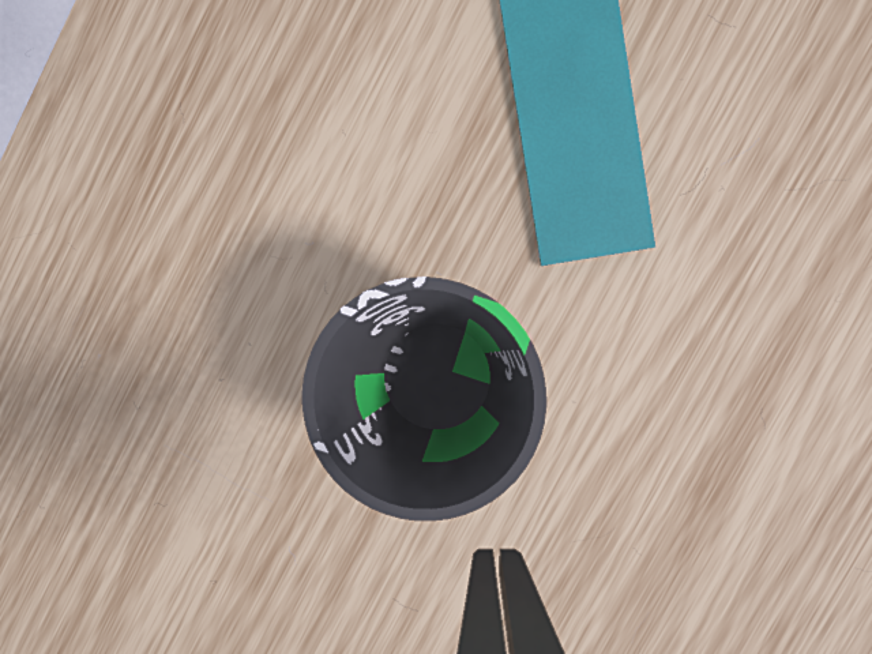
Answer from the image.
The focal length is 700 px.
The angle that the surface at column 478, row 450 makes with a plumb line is 12 deg.
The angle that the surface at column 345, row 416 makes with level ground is 78 deg.
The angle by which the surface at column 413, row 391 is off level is 0 deg.
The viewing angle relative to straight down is 5 deg.
